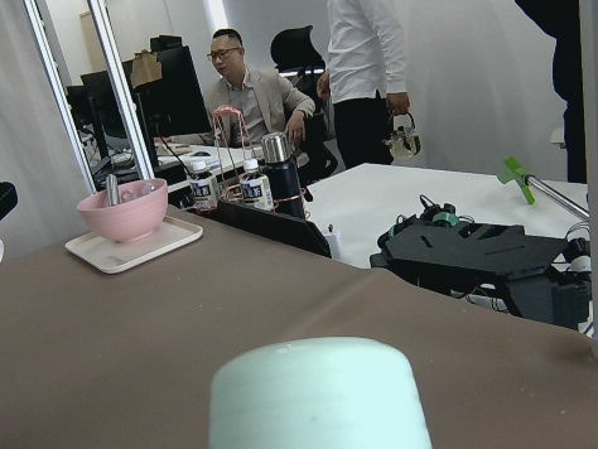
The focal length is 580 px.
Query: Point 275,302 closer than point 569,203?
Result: yes
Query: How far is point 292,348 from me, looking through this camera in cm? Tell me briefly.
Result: Approximately 13.6 centimetres.
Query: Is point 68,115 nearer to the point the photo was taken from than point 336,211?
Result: no
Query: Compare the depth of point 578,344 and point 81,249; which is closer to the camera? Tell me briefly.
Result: That would be point 578,344.
